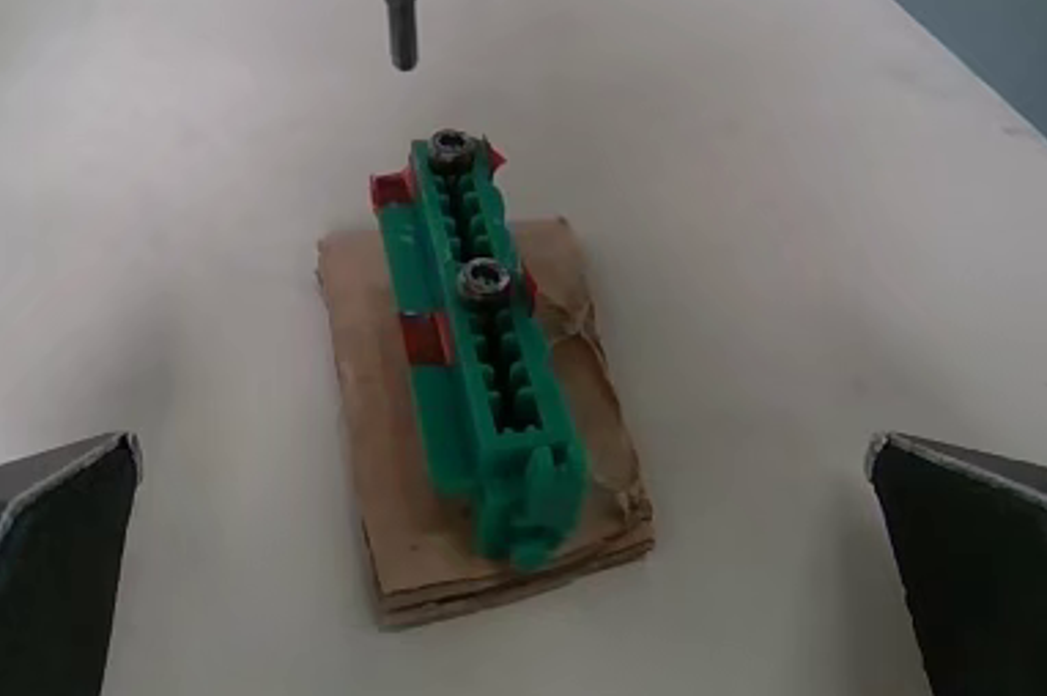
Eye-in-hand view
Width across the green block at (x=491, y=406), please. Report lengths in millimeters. 14
